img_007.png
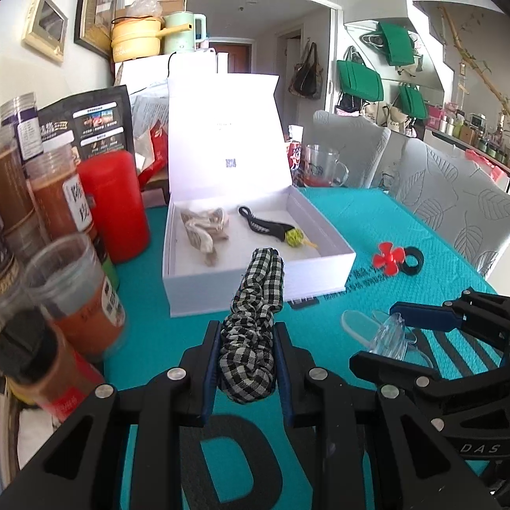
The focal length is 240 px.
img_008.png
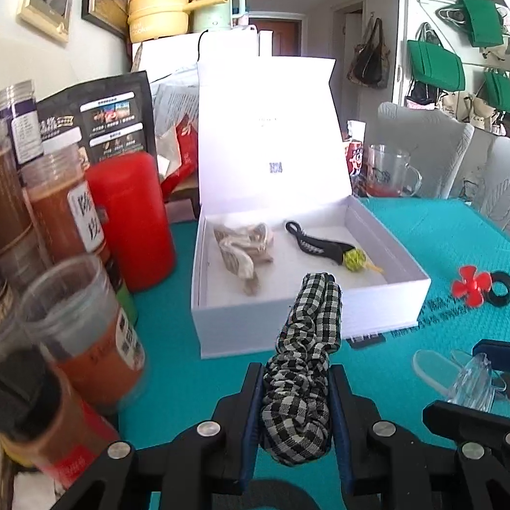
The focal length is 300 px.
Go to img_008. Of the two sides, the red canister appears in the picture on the left.
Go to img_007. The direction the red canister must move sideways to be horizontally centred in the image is right.
